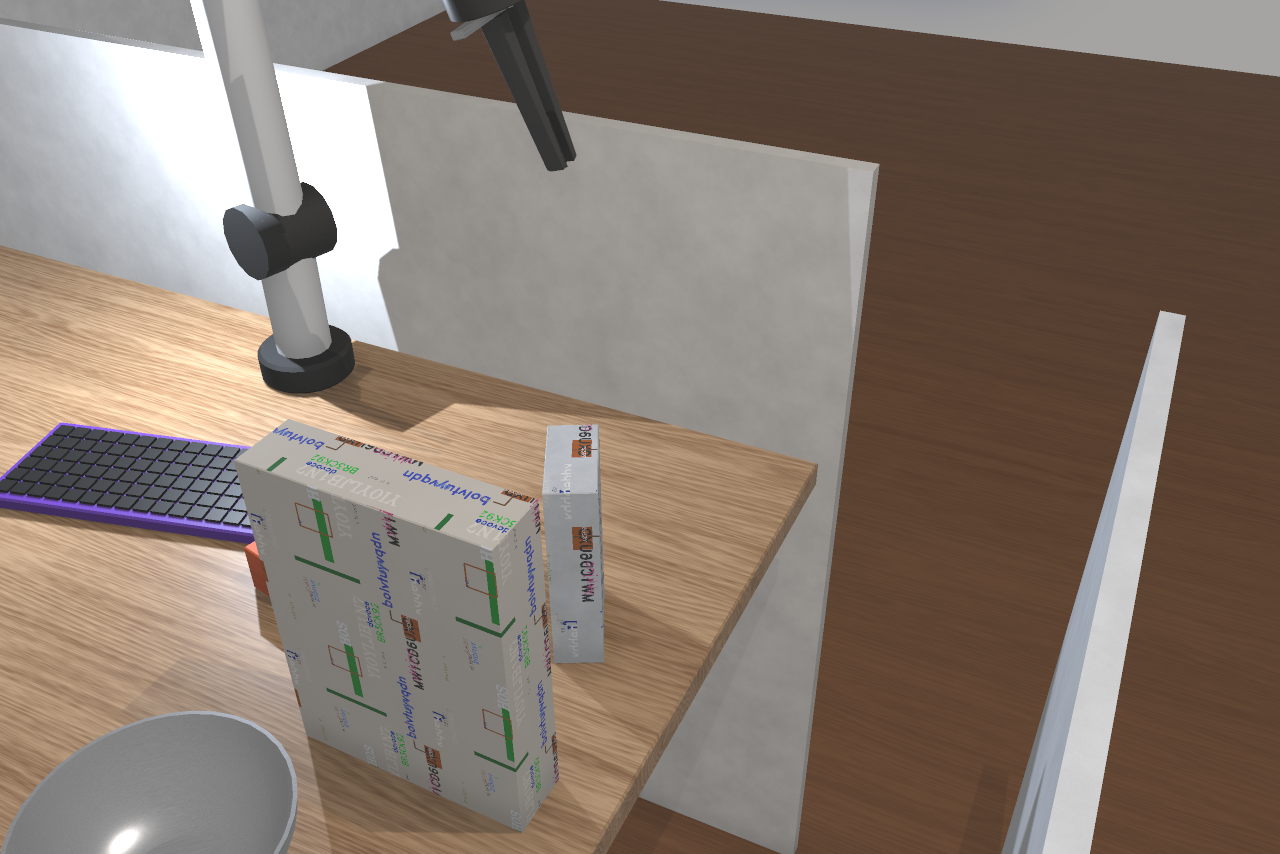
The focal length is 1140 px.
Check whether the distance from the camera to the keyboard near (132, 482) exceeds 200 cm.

nope

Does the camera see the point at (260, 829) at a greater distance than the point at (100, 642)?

nope

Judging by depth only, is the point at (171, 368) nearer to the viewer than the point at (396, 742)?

nope

